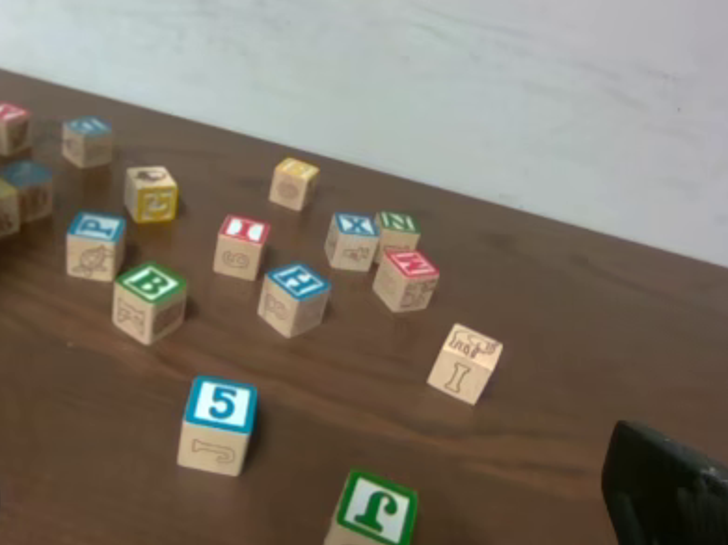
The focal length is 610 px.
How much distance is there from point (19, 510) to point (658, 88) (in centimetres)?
56.5

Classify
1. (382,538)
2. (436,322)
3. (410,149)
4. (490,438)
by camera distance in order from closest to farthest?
(382,538) → (490,438) → (436,322) → (410,149)

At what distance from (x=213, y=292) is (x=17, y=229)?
14.0 centimetres

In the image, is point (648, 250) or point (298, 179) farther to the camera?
point (648, 250)

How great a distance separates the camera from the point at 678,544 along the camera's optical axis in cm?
8.6

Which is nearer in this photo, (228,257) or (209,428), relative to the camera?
(209,428)

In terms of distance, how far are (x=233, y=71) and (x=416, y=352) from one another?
350 millimetres

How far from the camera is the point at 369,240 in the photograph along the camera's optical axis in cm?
43.4

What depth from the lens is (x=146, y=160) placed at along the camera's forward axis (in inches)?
19.86

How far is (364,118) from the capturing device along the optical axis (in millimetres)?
588

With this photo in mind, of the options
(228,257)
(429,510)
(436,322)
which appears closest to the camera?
(429,510)

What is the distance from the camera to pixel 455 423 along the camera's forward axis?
13.60 inches

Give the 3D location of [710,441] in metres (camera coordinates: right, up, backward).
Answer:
(0.208, -0.103, -0.395)

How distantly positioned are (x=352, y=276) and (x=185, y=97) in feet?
0.965

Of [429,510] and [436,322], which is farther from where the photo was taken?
[436,322]

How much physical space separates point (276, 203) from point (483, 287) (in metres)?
0.179

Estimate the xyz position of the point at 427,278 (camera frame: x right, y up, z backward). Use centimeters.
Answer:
(4.1, -0.4, -41.1)

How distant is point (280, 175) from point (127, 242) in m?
0.141

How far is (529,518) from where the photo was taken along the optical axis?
0.305m

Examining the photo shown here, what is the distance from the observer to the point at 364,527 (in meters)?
0.238

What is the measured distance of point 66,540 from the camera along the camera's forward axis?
22.6 cm

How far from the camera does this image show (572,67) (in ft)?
1.797

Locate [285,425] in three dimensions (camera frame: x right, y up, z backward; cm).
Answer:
(-4.1, -7.8, -30.8)
